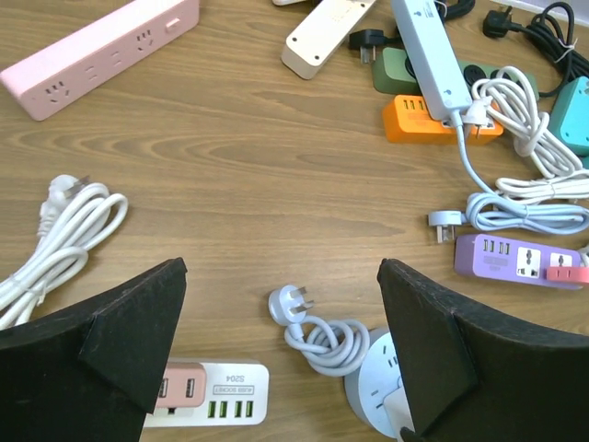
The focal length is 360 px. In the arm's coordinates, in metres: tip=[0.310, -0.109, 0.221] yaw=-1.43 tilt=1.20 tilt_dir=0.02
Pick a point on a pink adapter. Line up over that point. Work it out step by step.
Pink adapter: at (179, 387)
Where the gripper would land: (227, 305)
Offset right in the picture ≈ -0.038 m
Offset up in the picture ≈ -0.062 m
Picture right, in the arm's axes = (cos(yaw), sin(yaw)) = (cos(-1.43), sin(-1.43)) = (0.140, -0.990)
Picture up, in the arm's axes = (-sin(yaw), cos(yaw)) = (0.990, 0.140)
Move = offset right × picture right + offset up × picture up = -0.038 × (0.140, -0.990) + (-0.062) × (0.990, 0.140) = (-0.067, 0.029) m
New position = tip + move = (0.310, -0.109) + (-0.067, 0.029) = (0.243, -0.080) m
Length of the move = √((-0.067)² + 0.029²) = 0.073 m
Lined up before the move (within 0.02 m)? 0.073 ≥ 0.02, so no
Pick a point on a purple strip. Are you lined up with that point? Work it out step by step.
Purple strip: at (515, 260)
Where the gripper would land: (227, 305)
Offset right in the picture ≈ 0.326 m
Offset up in the picture ≈ 0.054 m
Picture right, in the arm's axes = (cos(yaw), sin(yaw)) = (cos(-1.43), sin(-1.43)) = (0.140, -0.990)
Picture up, in the arm's axes = (-sin(yaw), cos(yaw)) = (0.990, 0.140)
Move = offset right × picture right + offset up × picture up = 0.326 × (0.140, -0.990) + 0.054 × (0.990, 0.140) = (0.099, -0.315) m
New position = tip + move = (0.310, -0.109) + (0.099, -0.315) = (0.409, -0.424) m
Length of the move = √(0.099² + (-0.315)²) = 0.330 m
Lined up (within 0.02 m)? 0.330 ≥ 0.02, so no
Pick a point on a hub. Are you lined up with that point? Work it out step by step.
Hub: at (373, 378)
Where the gripper would land: (227, 305)
Offset right in the picture ≈ 0.135 m
Offset up in the picture ≈ -0.067 m
Picture right, in the arm's axes = (cos(yaw), sin(yaw)) = (cos(-1.43), sin(-1.43)) = (0.140, -0.990)
Picture up, in the arm's axes = (-sin(yaw), cos(yaw)) = (0.990, 0.140)
Move = offset right × picture right + offset up × picture up = 0.135 × (0.140, -0.990) + (-0.067) × (0.990, 0.140) = (-0.047, -0.143) m
New position = tip + move = (0.310, -0.109) + (-0.047, -0.143) = (0.263, -0.252) m
Length of the move = √((-0.047)² + (-0.143)²) = 0.151 m
Lined up (within 0.02 m)? 0.151 ≥ 0.02, so no
